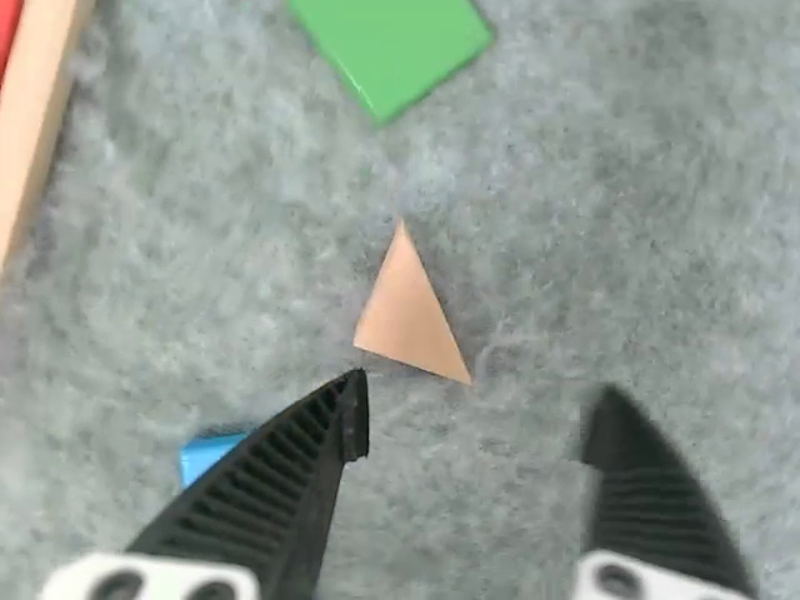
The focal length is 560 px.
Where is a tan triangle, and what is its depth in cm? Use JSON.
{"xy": [406, 316], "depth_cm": 15.4}
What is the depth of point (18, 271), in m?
0.14
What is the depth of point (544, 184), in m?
0.16
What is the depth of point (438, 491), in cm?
16.7
